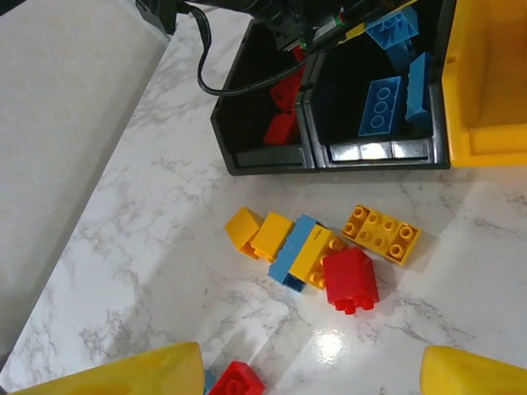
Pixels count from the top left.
Which of the two gets the smaller horizontal pixel coordinate, the blue brick seen at (397, 27) or the yellow brick seen at (276, 227)?
[a] the blue brick
[b] the yellow brick
b
In this frame rotated by 180 degrees, is the blue brick seen at (397, 27) to the left or right of the yellow brick seen at (276, 227)?
[a] left
[b] right
a
In a top-to-bottom list of what's in the photo, would the blue brick seen at (397, 27) be placed ahead of the yellow brick seen at (276, 227)?
[a] yes
[b] no
a
